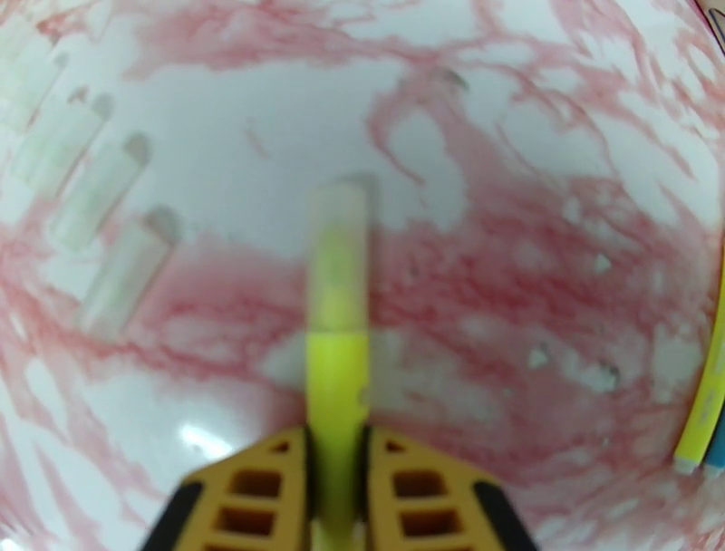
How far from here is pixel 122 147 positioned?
108 mm

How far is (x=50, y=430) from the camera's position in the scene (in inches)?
3.87

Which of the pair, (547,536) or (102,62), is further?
(102,62)

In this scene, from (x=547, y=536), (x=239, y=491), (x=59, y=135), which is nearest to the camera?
(x=239, y=491)

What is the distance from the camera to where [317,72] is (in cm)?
10.7

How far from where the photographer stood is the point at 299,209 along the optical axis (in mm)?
102

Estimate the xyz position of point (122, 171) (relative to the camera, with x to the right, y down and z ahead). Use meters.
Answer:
(-0.073, -0.030, 0.107)

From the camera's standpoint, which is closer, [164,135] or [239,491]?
[239,491]

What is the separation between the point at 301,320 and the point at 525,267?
0.064m

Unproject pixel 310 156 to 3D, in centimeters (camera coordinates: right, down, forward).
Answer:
(-0.9, -3.0, 10.4)

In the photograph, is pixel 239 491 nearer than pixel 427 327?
Yes

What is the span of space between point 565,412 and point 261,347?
0.306 ft

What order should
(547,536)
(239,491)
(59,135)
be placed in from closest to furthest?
(239,491) → (547,536) → (59,135)

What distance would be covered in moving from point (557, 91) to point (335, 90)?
0.251 feet

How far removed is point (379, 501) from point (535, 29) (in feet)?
0.506

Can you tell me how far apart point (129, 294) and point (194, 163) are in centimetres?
4.5

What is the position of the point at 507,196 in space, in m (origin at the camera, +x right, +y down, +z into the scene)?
(0.047, -0.019, 0.100)

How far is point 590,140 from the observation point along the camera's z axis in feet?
0.332

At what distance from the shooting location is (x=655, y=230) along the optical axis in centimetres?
9.7

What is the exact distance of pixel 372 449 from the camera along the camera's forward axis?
75 mm

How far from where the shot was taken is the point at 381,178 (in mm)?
102

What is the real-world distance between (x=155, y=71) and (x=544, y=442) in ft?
0.593

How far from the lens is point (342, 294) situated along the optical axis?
0.291ft
